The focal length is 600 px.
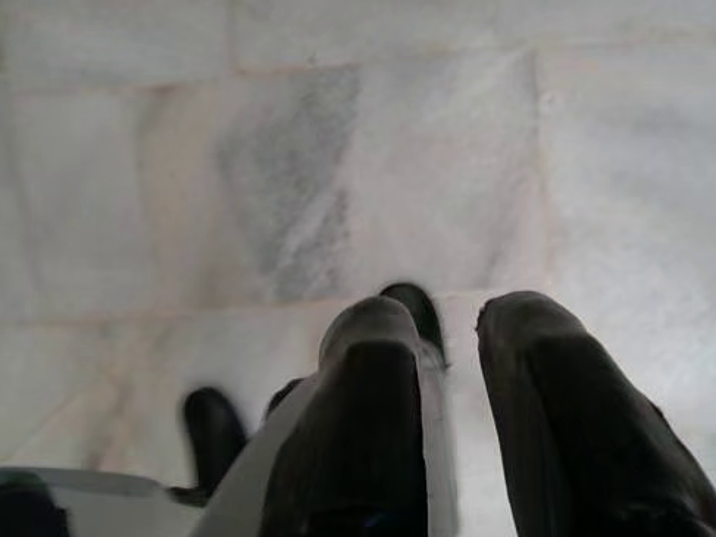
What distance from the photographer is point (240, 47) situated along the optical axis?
654 mm

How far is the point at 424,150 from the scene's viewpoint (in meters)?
0.635

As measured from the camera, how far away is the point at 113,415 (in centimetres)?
69.4

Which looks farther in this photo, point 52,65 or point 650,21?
point 52,65

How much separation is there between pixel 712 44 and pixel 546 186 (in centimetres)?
21.9

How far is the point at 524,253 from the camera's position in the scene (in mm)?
630

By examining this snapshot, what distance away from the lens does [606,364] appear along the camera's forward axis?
7.2cm

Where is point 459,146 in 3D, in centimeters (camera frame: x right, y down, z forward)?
(10.9, -13.0, 63.1)

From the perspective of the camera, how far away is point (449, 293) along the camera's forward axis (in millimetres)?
641

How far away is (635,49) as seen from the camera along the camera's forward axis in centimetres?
60.9

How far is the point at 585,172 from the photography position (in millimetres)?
621

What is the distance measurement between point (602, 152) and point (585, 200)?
5.3 cm

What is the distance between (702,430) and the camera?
626mm

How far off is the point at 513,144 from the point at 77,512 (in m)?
0.509

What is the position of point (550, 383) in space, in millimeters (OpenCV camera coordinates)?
(23, 13, 70)

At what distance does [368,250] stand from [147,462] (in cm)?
35.5

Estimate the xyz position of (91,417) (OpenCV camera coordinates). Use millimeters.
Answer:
(-309, 173, 698)

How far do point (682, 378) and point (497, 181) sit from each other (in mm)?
285

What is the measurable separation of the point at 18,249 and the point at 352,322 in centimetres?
72.5
